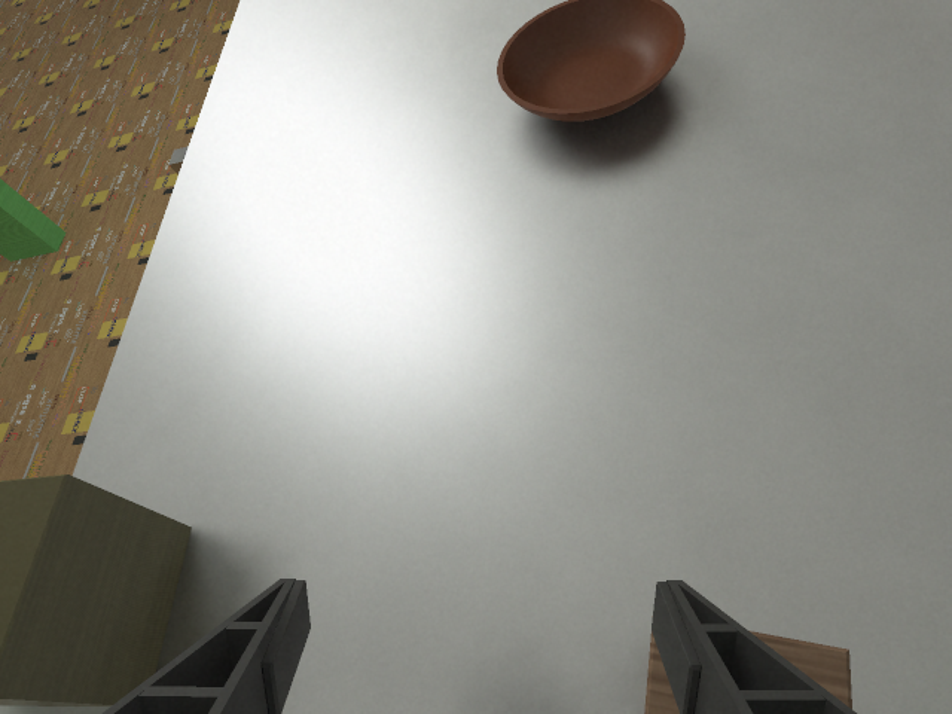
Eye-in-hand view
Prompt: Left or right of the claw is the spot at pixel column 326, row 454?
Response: left

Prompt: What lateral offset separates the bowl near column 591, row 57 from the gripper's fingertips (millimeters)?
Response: 57 to the right

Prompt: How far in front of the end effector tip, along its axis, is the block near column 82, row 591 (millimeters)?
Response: 61

